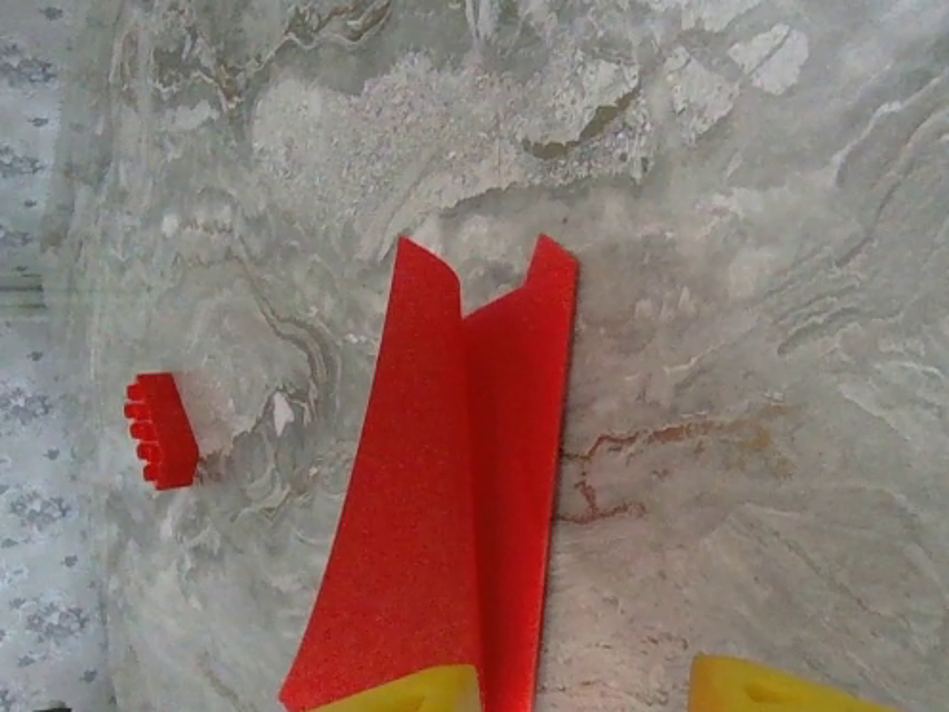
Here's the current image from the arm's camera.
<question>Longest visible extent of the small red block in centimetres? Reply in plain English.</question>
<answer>7.1 centimetres, roughly.</answer>
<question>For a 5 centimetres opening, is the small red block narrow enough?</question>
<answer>yep</answer>
